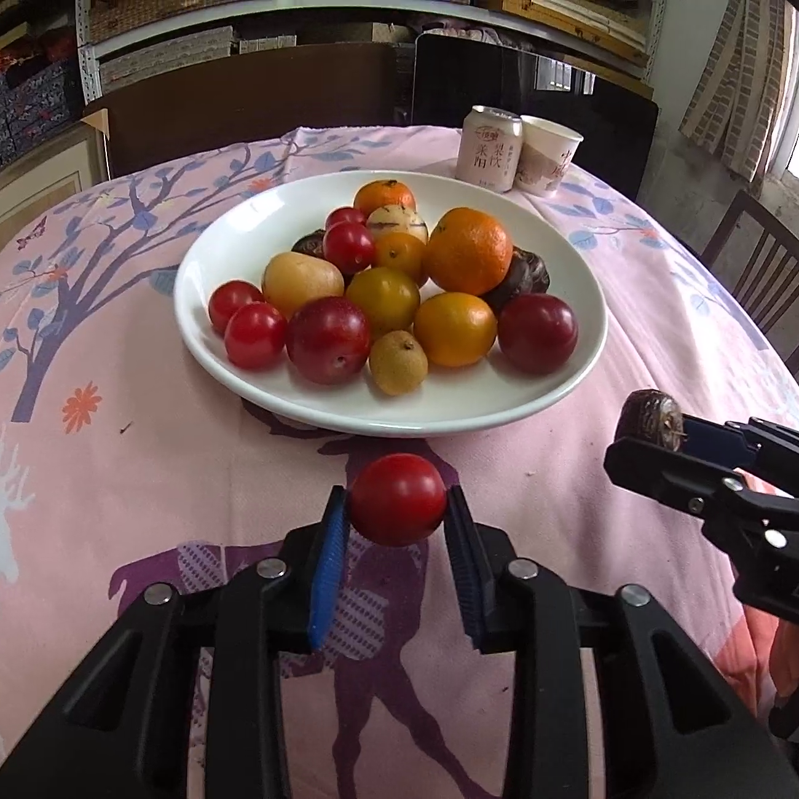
Prompt: Hey, how wide's the red tomato at column 399, row 495?
Response: 3.0 cm.

Prompt: Between the drink can and the white plate, which is at greater depth?
Response: The drink can.

Prompt: Tell which is farther away: the red tomato at column 399, row 495 or the paper cup.
Response: The paper cup.

Prompt: The red tomato at column 399, row 495 to the white plate at column 484, row 395, how far?
Response: 9.1 cm.

